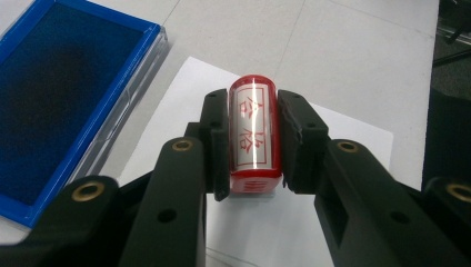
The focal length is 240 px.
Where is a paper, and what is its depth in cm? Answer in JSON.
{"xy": [266, 230], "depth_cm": 13.2}
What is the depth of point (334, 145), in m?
0.080
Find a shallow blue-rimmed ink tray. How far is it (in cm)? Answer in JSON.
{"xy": [82, 52], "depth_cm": 15.0}
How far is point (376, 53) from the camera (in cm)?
18.3
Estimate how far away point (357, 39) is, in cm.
18.7
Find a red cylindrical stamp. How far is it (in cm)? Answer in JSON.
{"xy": [253, 135], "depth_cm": 10.1}
